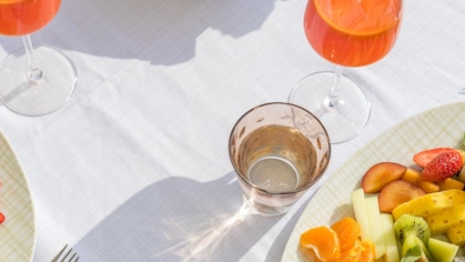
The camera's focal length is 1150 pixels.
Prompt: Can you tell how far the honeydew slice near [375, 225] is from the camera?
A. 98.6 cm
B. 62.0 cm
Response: A

